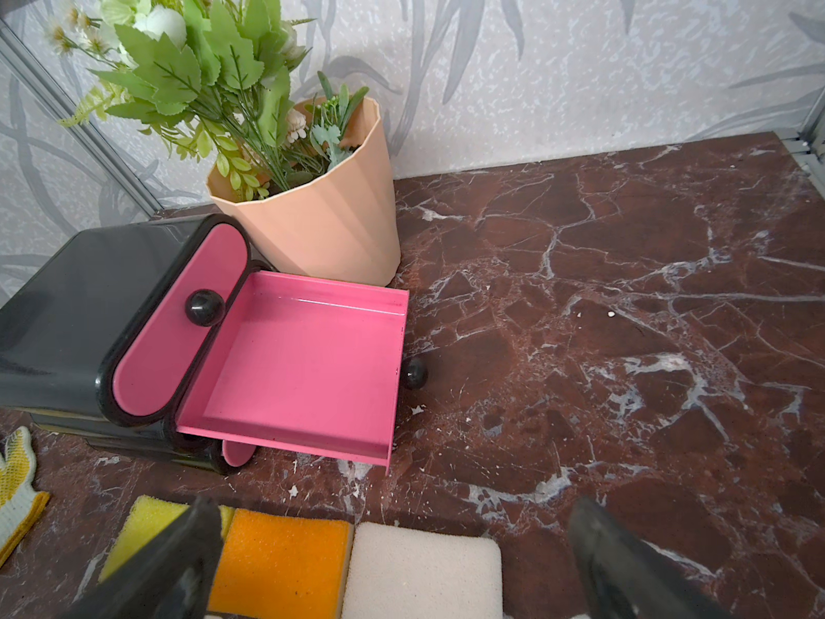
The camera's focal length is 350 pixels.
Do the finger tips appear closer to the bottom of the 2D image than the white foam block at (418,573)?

No.

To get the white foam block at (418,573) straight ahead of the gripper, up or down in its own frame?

Down.

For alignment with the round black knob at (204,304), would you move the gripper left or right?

Left.

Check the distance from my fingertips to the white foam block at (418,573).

204 millimeters.

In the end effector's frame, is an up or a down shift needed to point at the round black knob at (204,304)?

Down.

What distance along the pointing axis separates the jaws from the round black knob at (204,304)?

197 millimeters.

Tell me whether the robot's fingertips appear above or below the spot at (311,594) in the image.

Above.

